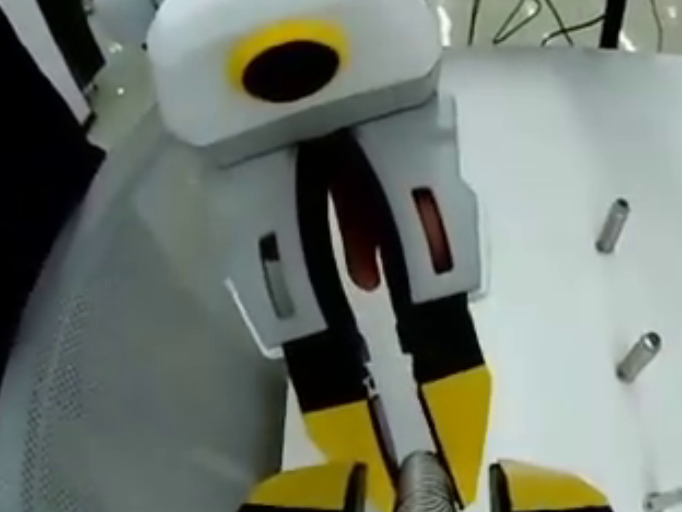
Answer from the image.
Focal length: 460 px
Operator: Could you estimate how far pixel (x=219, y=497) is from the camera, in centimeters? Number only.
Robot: 34.6
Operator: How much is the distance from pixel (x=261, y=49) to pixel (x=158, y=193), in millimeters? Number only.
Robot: 275
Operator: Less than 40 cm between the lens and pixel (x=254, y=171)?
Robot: yes
